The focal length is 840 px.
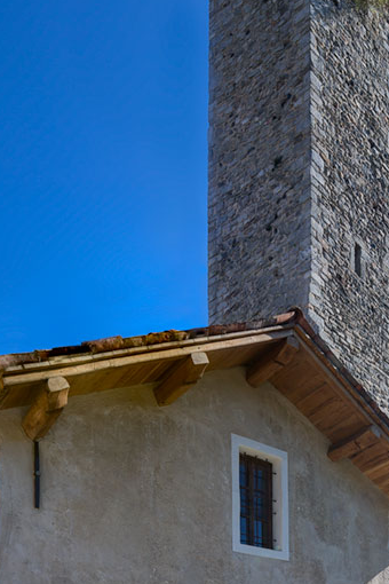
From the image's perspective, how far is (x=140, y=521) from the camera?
28.7 feet

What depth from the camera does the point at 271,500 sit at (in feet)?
35.1

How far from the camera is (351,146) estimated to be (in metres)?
18.5

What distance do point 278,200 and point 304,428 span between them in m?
7.28

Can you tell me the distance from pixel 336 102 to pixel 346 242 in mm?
3093

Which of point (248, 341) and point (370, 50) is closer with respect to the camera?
point (248, 341)

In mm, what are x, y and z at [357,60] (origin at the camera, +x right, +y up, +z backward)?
(3681, 5195, -19294)

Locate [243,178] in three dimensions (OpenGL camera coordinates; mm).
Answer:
(1071, 2478, -18607)

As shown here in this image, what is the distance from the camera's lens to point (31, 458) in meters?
8.01

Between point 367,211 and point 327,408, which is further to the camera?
point 367,211

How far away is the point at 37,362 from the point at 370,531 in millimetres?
6691

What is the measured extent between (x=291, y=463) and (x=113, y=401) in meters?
3.17

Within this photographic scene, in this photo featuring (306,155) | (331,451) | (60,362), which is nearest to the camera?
(60,362)

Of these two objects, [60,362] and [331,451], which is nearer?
[60,362]

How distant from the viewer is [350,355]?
55.4 feet

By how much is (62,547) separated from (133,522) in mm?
944

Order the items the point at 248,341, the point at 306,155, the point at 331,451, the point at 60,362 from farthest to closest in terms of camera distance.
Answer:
1. the point at 306,155
2. the point at 331,451
3. the point at 248,341
4. the point at 60,362

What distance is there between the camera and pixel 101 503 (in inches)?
332

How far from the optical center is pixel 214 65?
20431 millimetres

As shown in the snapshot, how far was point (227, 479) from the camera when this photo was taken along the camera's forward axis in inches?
391

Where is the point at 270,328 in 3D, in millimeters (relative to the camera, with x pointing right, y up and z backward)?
(899, -430, -9852)

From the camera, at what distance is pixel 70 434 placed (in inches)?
331

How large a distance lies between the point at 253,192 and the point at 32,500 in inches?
452
